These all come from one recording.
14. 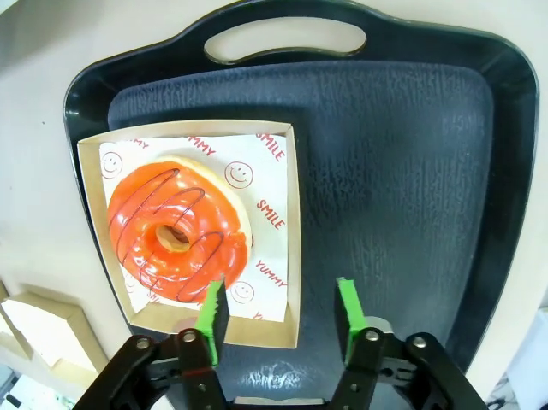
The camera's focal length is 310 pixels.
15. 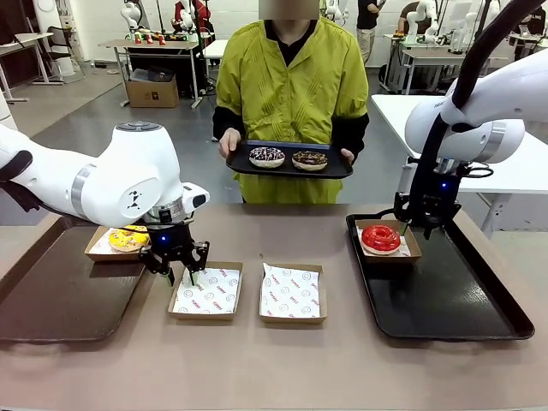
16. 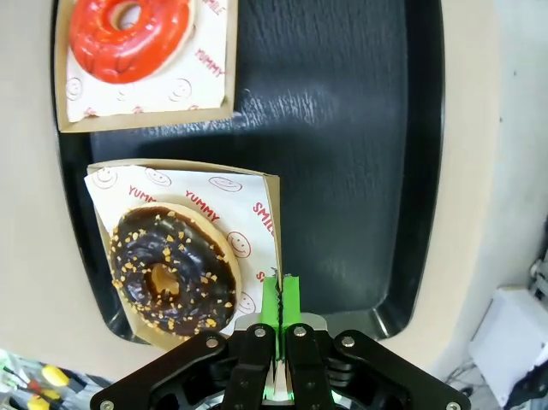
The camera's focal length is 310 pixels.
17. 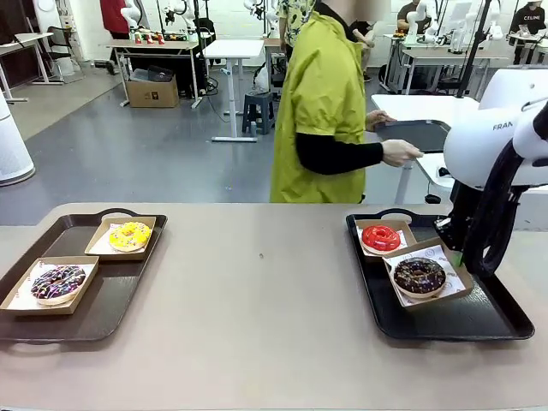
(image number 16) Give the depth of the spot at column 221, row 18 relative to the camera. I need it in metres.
The camera is 0.180 meters from the spot at column 221, row 18.

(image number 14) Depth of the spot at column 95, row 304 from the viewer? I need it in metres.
The depth is 0.270 meters.

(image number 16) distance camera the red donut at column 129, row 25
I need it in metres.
Roughly 0.167 meters.

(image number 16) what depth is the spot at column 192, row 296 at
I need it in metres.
The camera is 0.165 meters from the spot at column 192, row 296.

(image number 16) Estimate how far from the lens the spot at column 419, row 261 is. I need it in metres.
Depth: 0.236 meters.

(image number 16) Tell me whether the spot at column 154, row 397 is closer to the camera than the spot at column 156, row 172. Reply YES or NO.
YES

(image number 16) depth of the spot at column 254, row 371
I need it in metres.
It's about 0.082 meters away.

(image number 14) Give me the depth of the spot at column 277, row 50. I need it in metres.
I'd say 0.154 meters.

